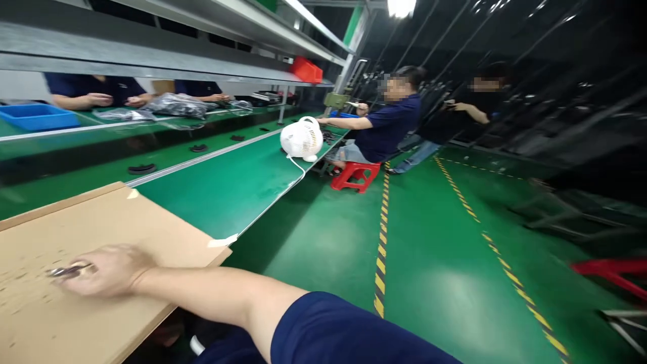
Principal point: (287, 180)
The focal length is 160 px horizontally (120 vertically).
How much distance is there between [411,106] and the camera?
104.2cm

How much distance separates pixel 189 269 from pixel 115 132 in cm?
136.9

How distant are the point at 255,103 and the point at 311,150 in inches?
55.09

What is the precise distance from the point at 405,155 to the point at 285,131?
7.412ft

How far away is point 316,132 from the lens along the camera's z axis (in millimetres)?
686

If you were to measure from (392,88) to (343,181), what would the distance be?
106.5 centimetres

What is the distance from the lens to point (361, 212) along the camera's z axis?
1541mm

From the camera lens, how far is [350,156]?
1479 millimetres

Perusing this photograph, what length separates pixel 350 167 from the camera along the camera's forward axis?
1.66m

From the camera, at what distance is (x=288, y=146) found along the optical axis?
0.76m

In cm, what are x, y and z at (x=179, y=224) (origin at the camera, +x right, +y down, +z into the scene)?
(-28.0, 15.0, 41.0)

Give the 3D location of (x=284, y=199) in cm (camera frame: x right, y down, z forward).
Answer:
(-2.3, 21.3, 138.6)

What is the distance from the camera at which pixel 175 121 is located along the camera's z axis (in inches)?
45.30

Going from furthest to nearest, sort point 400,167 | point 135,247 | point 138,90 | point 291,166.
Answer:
point 400,167
point 138,90
point 291,166
point 135,247

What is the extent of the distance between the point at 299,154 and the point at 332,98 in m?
0.97

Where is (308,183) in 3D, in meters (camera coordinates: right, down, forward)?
(0.237, 0.032, 1.772)

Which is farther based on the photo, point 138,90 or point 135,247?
point 138,90

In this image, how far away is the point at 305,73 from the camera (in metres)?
1.12

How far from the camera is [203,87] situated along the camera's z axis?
1.53m

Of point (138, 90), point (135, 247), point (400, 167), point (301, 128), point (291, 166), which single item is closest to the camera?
point (135, 247)

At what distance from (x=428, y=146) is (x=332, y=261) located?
6.620 ft

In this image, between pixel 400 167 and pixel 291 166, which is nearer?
pixel 291 166
